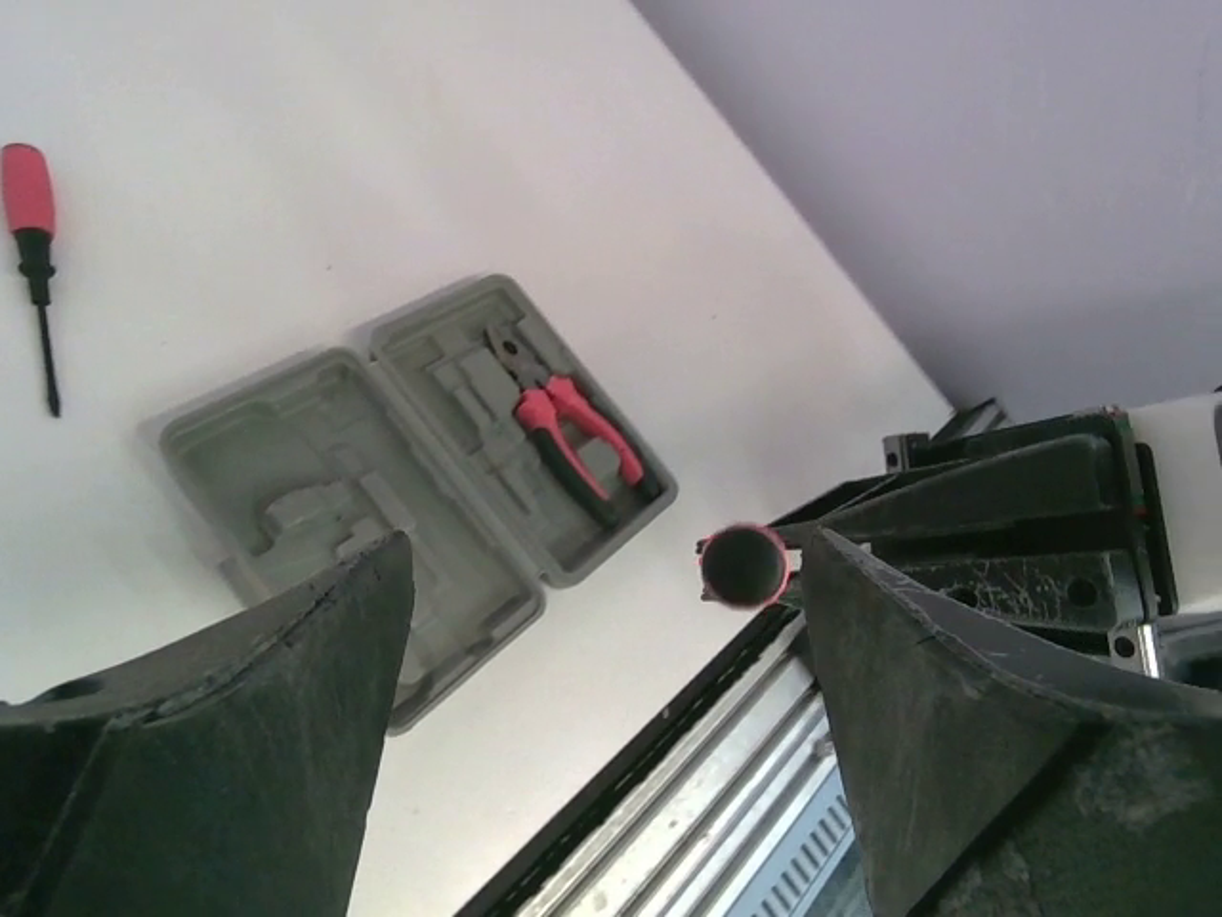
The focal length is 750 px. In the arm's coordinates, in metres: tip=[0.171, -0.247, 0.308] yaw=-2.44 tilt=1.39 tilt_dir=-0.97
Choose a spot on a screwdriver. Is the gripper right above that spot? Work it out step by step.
Screwdriver: pixel (23, 205)
Spot straight below the gripper: (356, 738)
Offset right in the picture ≈ -0.218 m
Offset up in the picture ≈ 0.260 m
Picture right, in the arm's axes = (cos(yaw), sin(yaw)) = (cos(-2.44), sin(-2.44)) = (-0.764, -0.645)
Picture up, in the arm's axes = (-sin(yaw), cos(yaw)) = (0.645, -0.764)
Move = offset right * picture right + offset up * picture up = -0.218 * (-0.764, -0.645) + 0.260 * (0.645, -0.764) = (0.334, -0.058) m
Target = tip + move = (0.171, -0.247) + (0.334, -0.058) = (0.505, -0.305) m
Distance to move = sqrt(0.334^2 + (-0.058)^2) = 0.339 m
Lined up (within 0.02 m)? 0.339 >= 0.02, so no
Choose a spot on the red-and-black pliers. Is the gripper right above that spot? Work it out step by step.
Red-and-black pliers: pixel (548, 400)
Spot straight below the gripper: (356, 738)
Offset right in the picture ≈ 0.088 m
Offset up in the picture ≈ 0.215 m
Picture right, in the arm's axes = (cos(yaw), sin(yaw)) = (cos(-2.44), sin(-2.44)) = (-0.764, -0.645)
Picture up, in the arm's axes = (-sin(yaw), cos(yaw)) = (0.645, -0.764)
Move = offset right * picture right + offset up * picture up = 0.088 * (-0.764, -0.645) + 0.215 * (0.645, -0.764) = (0.071, -0.221) m
Target = tip + move = (0.171, -0.247) + (0.071, -0.221) = (0.242, -0.468) m
Distance to move = sqrt(0.071^2 + (-0.221)^2) = 0.232 m
Lined up (within 0.02 m)? 0.232 >= 0.02, so no
